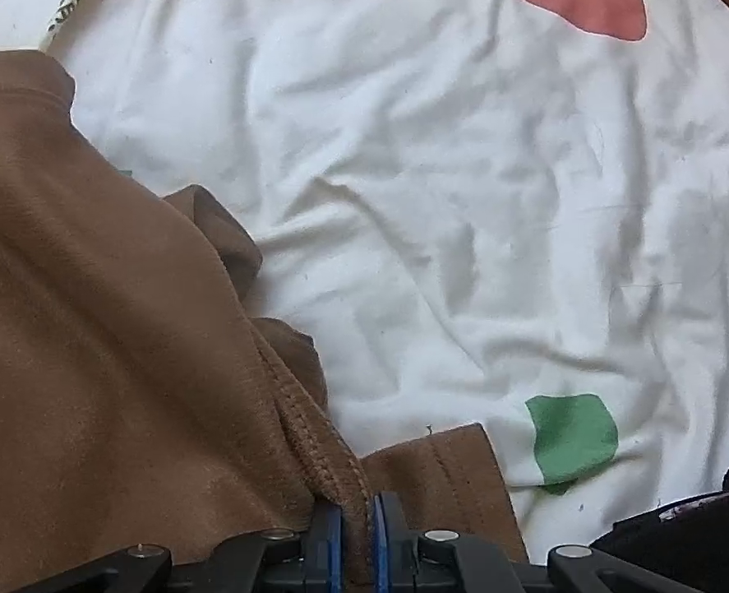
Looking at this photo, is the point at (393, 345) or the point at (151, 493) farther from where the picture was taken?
The point at (393, 345).
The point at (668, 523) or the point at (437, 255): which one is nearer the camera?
The point at (668, 523).
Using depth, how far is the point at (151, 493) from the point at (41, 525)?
Around 1.3 in.
